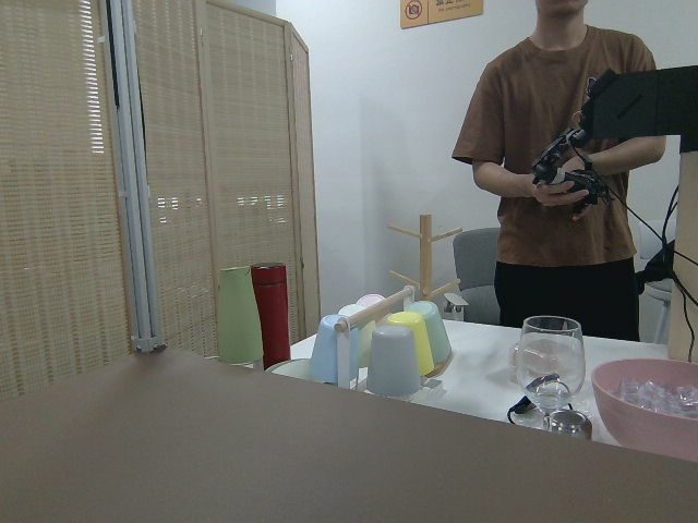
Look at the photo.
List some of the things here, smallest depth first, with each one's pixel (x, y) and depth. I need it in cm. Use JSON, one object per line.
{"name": "clear wine glass", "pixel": [551, 360], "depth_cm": 56.4}
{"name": "pink plastic bowl", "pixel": [633, 426], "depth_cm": 59.6}
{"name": "small metal can", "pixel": [572, 423], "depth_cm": 64.5}
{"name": "gray cup", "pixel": [393, 371], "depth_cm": 67.8}
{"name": "blue cup", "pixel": [324, 365], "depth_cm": 74.0}
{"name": "yellow cup", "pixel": [413, 320], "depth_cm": 74.9}
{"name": "green vase", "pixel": [240, 341], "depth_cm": 80.0}
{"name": "red thermos bottle", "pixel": [269, 279], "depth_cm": 85.9}
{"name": "wooden mug tree", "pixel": [424, 284], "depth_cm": 105.7}
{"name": "folding screen", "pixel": [226, 95], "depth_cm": 166.9}
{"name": "gray office chair", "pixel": [474, 252], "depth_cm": 217.8}

